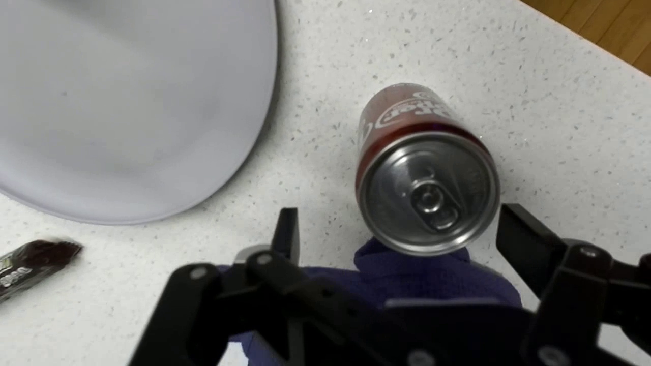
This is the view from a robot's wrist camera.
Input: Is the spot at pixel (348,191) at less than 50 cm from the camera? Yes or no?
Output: yes
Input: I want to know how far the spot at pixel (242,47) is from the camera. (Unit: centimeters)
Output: The depth is 22.5 cm.
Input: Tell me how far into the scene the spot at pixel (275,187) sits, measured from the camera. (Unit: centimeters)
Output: Roughly 26.4 cm from the viewpoint.
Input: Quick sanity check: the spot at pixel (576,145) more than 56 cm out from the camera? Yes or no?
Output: no
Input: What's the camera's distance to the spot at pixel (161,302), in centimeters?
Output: The depth is 9.7 cm.
